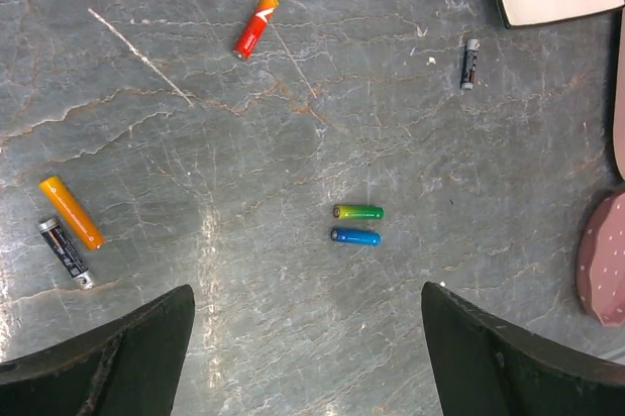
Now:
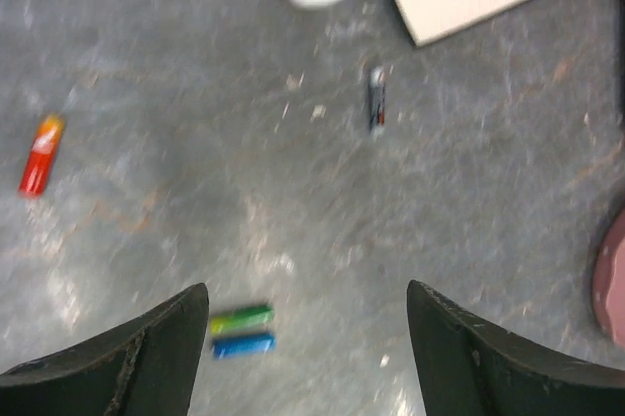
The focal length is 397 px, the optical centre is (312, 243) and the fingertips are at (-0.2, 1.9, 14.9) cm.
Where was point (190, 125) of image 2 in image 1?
[352, 41]
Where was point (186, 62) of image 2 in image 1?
out of view
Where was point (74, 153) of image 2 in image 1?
[273, 34]
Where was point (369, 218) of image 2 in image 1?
[449, 157]
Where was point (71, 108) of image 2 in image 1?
out of view
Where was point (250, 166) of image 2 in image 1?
[384, 87]
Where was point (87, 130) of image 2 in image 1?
[286, 18]
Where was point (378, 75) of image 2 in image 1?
[474, 43]
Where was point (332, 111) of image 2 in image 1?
[440, 63]
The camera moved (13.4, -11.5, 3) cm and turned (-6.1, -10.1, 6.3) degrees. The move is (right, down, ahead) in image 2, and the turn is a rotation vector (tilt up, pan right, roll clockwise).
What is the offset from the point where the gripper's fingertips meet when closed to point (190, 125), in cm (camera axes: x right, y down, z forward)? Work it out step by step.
Match in image 1: (352, 41)
Lens distortion: small
With the camera's turn undone = (352, 41) rotated by (6.1, 10.1, -6.3) degrees = (402, -30)
Disparity in x = 402 − 190 = 212 px
Pixels from centre = 402 − 312 = 90 px
Depth = (focal length × move right − pixels from centre × move ahead) / disparity = (397 × 13.4 − 90 × 3) / 212 = (5319.8 − 270) / 212 = 5049.8 / 212 = 23.8 cm
Right of the camera = (x − centre x) × depth / focal length = (190 − 312) × 23.8 / 397 = -7.3 cm
Down from the camera = (y − centre y) × depth / focal length = (125 − 243) × 23.8 / 397 = -7.1 cm
From the fingertips = (right, down, depth) − fingertips = (-7.3, -7.1, 23.8) − (-0.2, 1.9, 14.9) = (-7.1, -9.0, 8.9) cm
Would closing now pinch that exact spot? no
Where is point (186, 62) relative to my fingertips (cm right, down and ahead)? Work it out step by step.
Match in image 1: out of view, so can't triangulate
Estimated depth ≈ 22.8 cm
Right of the camera = (x − centre x) × depth / focal length = (186 − 312) × 22.8 / 397 = -7.2 cm
Down from the camera = (y − centre y) × depth / focal length = (62 − 243) × 22.8 / 397 = -10.4 cm
From the fingertips = (right, down, depth) − fingertips = (-7.2, -10.4, 22.8) − (-0.2, 1.9, 14.9) = (-7.0, -12.3, 7.9) cm
Would closing now pinch that exact spot? no
